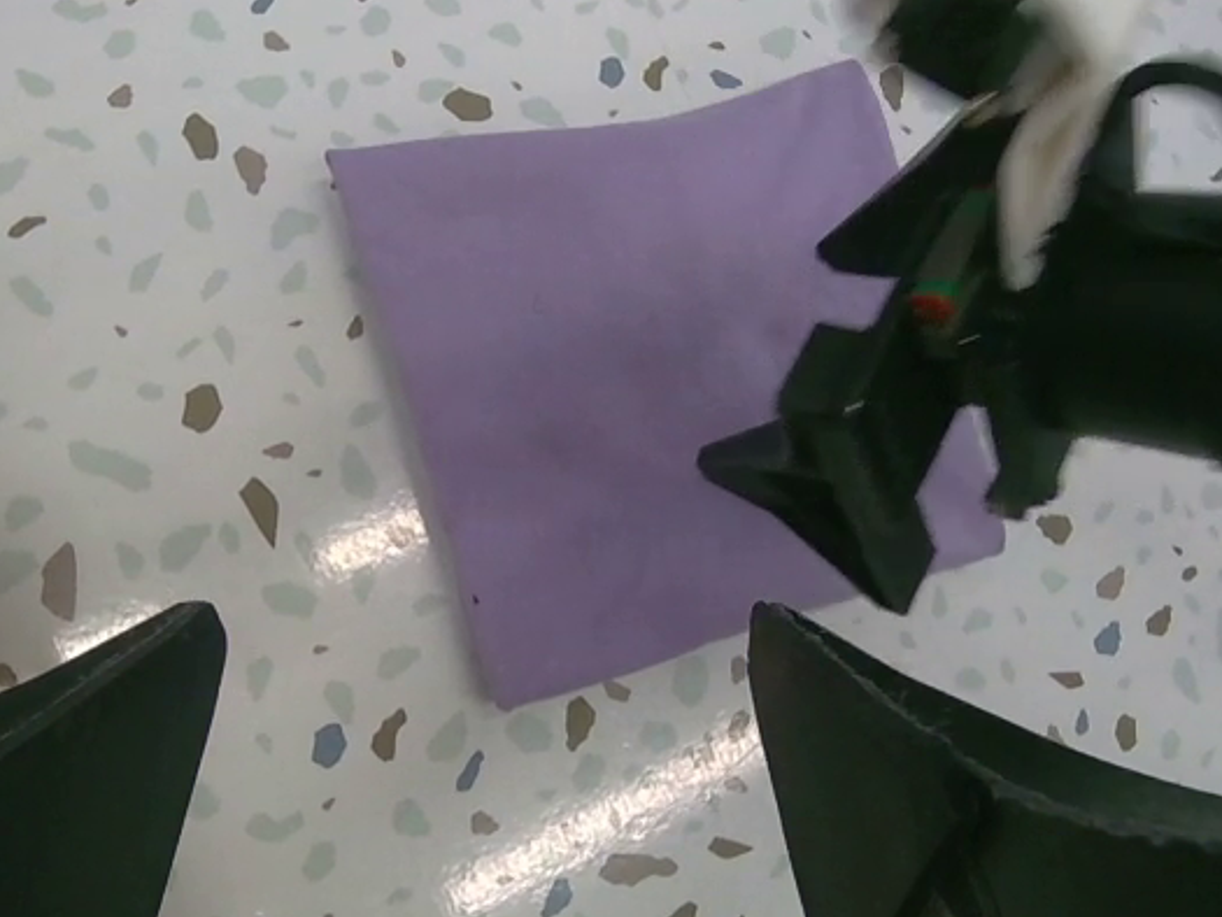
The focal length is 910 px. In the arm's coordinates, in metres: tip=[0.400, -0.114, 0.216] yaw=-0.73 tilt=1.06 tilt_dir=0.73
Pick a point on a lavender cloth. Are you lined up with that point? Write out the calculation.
Lavender cloth: at (601, 299)
Where the gripper would land if lowered vertically: (397, 646)
Offset right in the picture ≈ 0.082 m
Offset up in the picture ≈ 0.146 m
Picture right, in the arm's axes = (cos(yaw), sin(yaw)) = (cos(-0.73), sin(-0.73)) = (0.745, -0.667)
Picture up, in the arm's axes = (-sin(yaw), cos(yaw)) = (0.667, 0.745)
Move = offset right · picture right + offset up · picture up = 0.082 · (0.745, -0.667) + 0.146 · (0.667, 0.745) = (0.158, 0.054) m
Goal = tip + move = (0.400, -0.114) + (0.158, 0.054) = (0.558, -0.060) m
Distance to move = √(0.158² + 0.054²) = 0.167 m
Lined up (within 0.02 m)? 0.167 ≥ 0.02, so no
